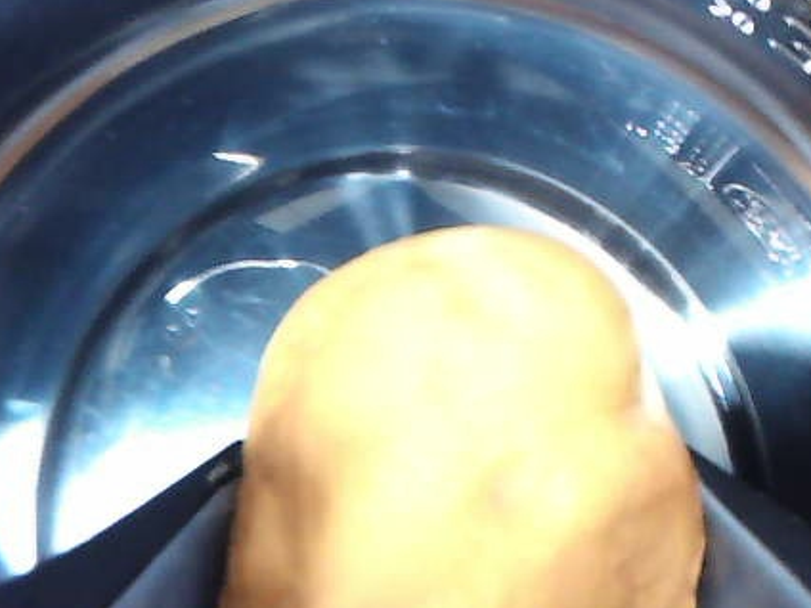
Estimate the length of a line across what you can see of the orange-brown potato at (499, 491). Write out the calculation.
Real size: about 5.7 cm
Edge pixels: (238, 491), (699, 491)
Apparent size = 699 - 238 = 461 px
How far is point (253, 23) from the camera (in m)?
0.130
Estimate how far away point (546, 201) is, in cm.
15.5
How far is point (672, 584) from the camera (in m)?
0.102
